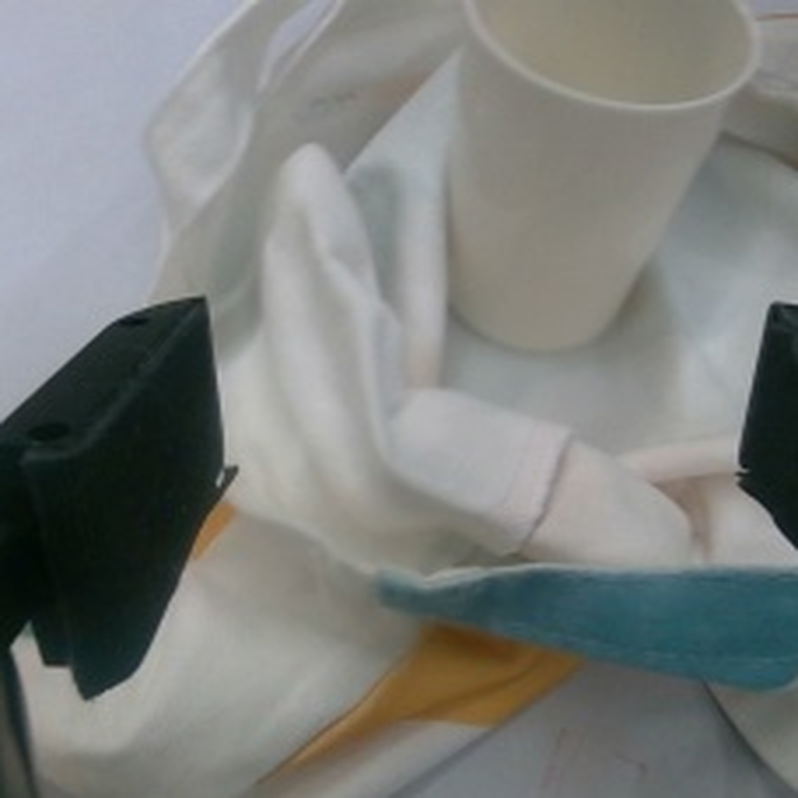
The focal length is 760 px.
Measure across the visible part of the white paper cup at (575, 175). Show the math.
Real size: about 6.8 cm
Endpoints: (446, 175), (694, 175)
Size in the image = 694 - 446 = 248 px
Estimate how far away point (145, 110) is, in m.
0.303
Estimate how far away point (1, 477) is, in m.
0.073
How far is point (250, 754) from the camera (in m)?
0.166
